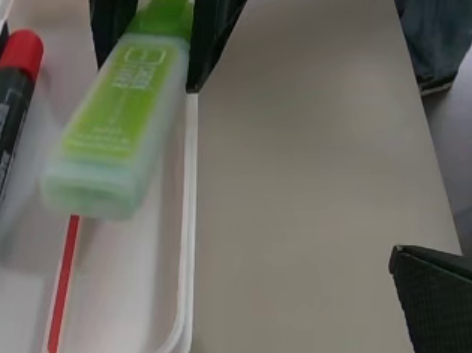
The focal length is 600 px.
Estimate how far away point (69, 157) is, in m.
0.17
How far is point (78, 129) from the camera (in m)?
0.17
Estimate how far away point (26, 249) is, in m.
0.20
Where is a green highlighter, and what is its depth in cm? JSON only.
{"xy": [99, 169], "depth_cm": 16.4}
